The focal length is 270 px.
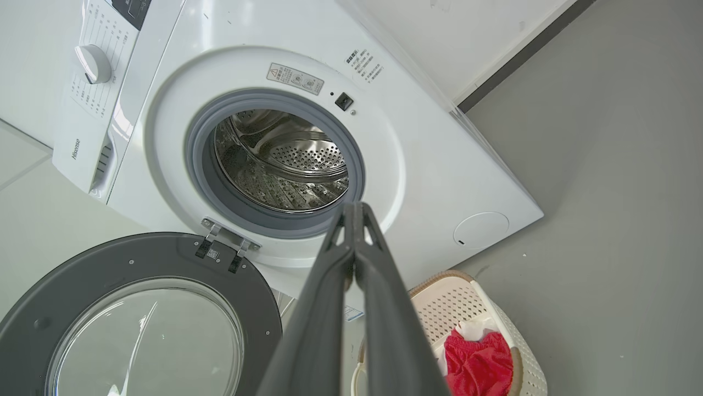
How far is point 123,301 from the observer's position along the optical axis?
0.462 meters

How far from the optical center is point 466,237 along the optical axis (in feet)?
1.917

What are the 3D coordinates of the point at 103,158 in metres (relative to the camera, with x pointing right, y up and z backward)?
(-0.455, 0.068, -0.496)

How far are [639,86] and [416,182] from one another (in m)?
0.541

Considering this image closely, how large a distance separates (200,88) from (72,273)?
0.380 meters

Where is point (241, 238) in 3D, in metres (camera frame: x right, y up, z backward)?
(-0.250, -0.102, -0.639)

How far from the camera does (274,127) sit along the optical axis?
0.841 metres

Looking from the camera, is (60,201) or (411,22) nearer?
(411,22)

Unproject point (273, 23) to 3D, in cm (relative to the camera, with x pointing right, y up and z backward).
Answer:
(-9.6, 22.1, -34.9)

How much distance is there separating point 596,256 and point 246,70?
659 millimetres

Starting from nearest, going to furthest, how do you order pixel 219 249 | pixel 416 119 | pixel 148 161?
pixel 416 119
pixel 148 161
pixel 219 249

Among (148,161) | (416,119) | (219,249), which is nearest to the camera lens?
(416,119)

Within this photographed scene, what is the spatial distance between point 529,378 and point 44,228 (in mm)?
1676

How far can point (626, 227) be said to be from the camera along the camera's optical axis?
448 millimetres

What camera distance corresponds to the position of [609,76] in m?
0.612

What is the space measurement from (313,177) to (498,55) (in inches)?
28.99

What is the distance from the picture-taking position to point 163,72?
39.8cm

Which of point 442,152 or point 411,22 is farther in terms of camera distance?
point 411,22

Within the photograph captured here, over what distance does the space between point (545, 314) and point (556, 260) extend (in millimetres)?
105

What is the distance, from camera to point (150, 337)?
0.469 meters

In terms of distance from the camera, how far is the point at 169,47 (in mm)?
374

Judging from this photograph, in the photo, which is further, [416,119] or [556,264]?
[556,264]

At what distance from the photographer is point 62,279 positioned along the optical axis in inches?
17.02
